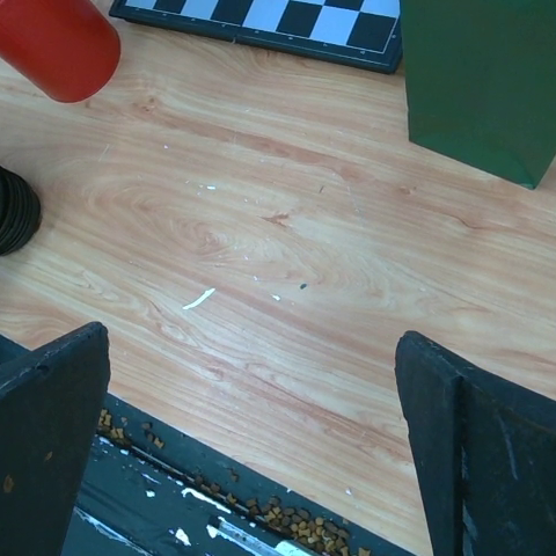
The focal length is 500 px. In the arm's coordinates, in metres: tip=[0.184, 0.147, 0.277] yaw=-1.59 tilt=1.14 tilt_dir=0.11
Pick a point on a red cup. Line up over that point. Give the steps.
Red cup: pixel (52, 37)
Going straight down, the gripper lands at: (351, 375)
Offset right in the picture ≈ -0.257 m
Offset up in the picture ≈ 0.309 m
Picture right, in the arm's axes = (cos(yaw), sin(yaw)) = (cos(-1.59), sin(-1.59)) = (-0.019, -1.000)
Picture up, in the arm's axes = (-sin(yaw), cos(yaw)) = (1.000, -0.019)
Move = offset right · picture right + offset up · picture up = -0.257 · (-0.019, -1.000) + 0.309 · (1.000, -0.019) = (0.314, 0.251) m
Goal = tip + move = (0.184, 0.147) + (0.314, 0.251) = (0.498, 0.398) m
Distance to move = √(0.314² + 0.251²) = 0.402 m
Lined up before the move (within 0.02 m)? 0.402 ≥ 0.02, so no
